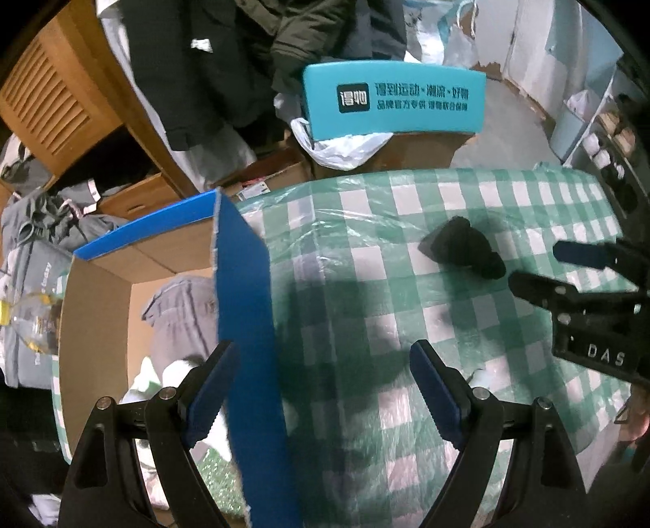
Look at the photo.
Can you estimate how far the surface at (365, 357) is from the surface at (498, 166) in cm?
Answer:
95.5 cm.
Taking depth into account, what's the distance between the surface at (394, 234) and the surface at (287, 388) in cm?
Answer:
18.5 cm.
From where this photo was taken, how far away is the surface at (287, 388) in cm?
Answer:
20.8 cm.
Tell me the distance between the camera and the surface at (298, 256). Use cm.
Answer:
24.7 cm.
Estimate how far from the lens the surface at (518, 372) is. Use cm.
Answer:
19.3 cm.
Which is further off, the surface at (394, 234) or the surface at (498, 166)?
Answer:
The surface at (498, 166).
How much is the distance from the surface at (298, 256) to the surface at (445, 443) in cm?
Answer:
23.8 cm.
